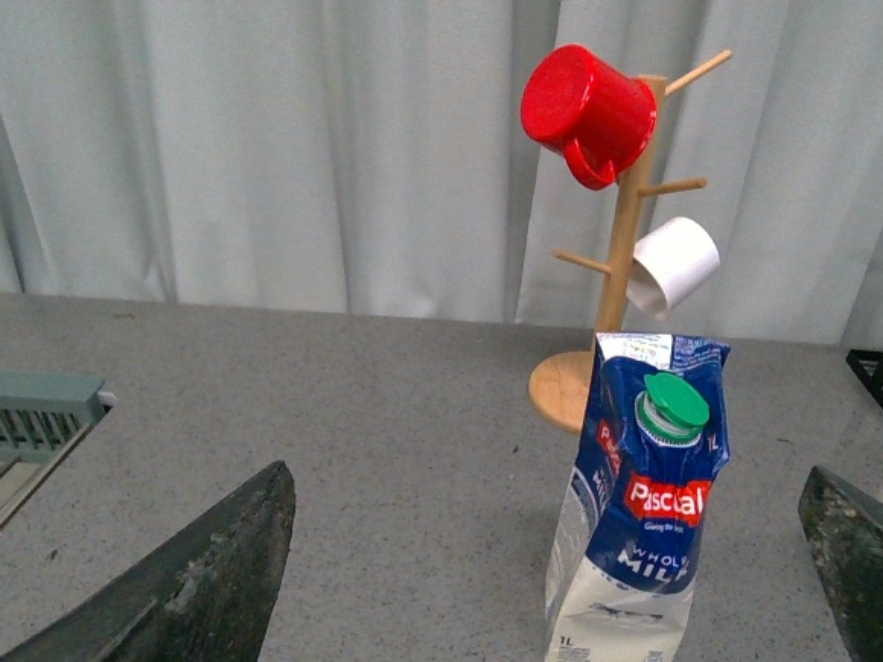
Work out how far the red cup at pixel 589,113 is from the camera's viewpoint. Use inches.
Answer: about 15.5 inches
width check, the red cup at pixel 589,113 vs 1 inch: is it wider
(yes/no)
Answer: yes
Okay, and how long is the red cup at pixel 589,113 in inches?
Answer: about 3.7 inches
